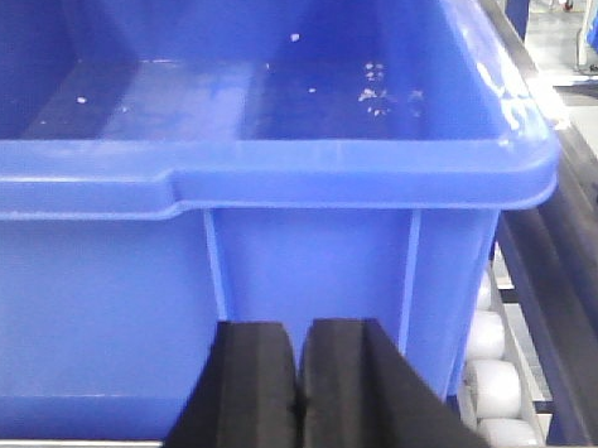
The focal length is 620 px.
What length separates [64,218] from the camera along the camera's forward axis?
0.190 meters

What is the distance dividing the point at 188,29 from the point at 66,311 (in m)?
0.452

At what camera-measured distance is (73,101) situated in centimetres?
57.8

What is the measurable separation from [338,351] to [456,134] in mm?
186

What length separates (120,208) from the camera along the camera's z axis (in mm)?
188

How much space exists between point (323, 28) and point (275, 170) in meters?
0.477

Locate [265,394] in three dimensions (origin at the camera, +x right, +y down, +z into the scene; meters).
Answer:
(-0.005, 0.024, 0.090)

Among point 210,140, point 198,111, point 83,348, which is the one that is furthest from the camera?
point 198,111

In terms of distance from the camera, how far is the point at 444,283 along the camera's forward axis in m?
0.228

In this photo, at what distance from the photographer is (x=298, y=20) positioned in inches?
24.43

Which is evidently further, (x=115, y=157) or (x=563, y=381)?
(x=563, y=381)

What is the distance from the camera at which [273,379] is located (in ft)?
0.305

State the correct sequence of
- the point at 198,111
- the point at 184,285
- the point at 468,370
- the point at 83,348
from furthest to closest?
the point at 198,111 → the point at 468,370 → the point at 83,348 → the point at 184,285

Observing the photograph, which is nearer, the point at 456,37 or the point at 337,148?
the point at 337,148

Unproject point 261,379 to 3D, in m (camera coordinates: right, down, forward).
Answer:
(-0.005, 0.023, 0.093)

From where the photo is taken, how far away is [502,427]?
31.6 centimetres

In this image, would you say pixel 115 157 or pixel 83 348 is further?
pixel 83 348

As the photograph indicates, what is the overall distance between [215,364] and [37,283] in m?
0.155

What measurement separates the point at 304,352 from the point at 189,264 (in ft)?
0.417

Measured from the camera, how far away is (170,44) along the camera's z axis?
63.6 cm

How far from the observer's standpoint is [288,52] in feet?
2.100

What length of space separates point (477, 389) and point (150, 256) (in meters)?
0.192

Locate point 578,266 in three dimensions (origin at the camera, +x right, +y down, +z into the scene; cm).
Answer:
(16.7, 2.5, 37.8)
